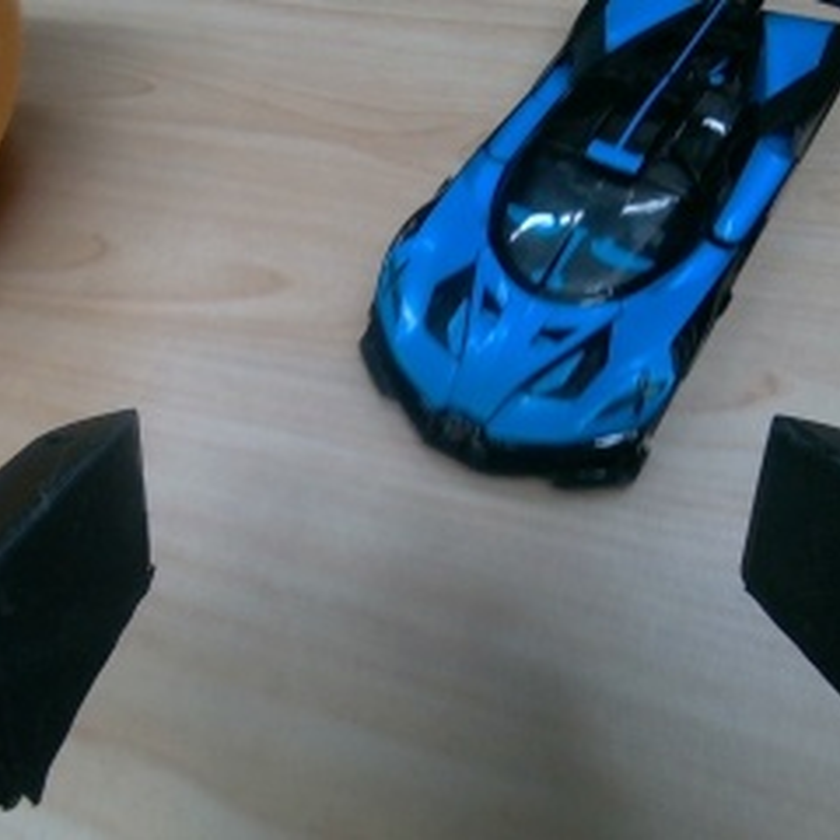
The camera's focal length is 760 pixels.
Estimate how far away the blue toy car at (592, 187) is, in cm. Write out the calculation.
Physical size ≈ 6.2 cm
Edges: (494, 135), (741, 267)
Apparent size = √((741 − 494)² + (267 − 135)²) = 280 px
Depth = focal length × physical size ÷ apparent size = 760 × 6.2 ÷ 280 = 16.8 cm
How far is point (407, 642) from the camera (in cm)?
14.5
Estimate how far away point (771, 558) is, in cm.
8.9
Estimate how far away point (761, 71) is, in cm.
17.6
